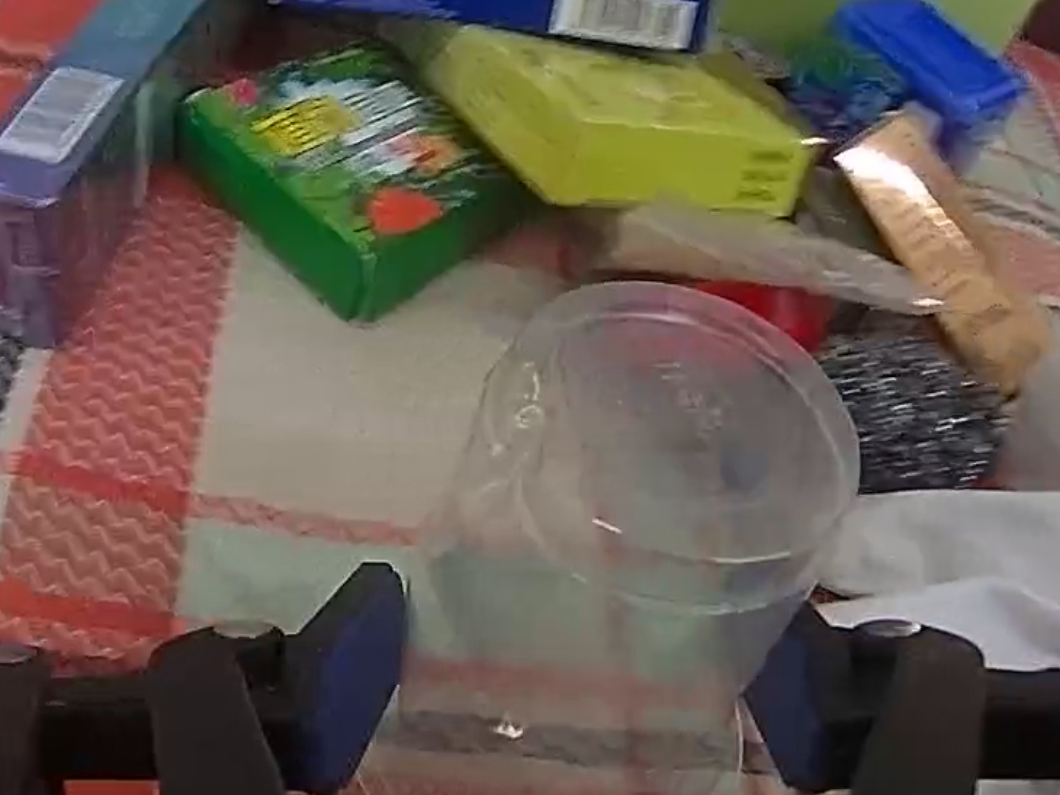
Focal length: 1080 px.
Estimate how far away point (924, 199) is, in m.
0.273
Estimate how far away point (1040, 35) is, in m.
0.542
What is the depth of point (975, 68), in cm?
31.4
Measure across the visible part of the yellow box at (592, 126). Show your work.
Physical size ≈ 8.6 cm
Edges: (450, 104), (808, 161)
Size in pixels = sqrt((808 - 450)^2 + (161 - 104)^2) = 363 px
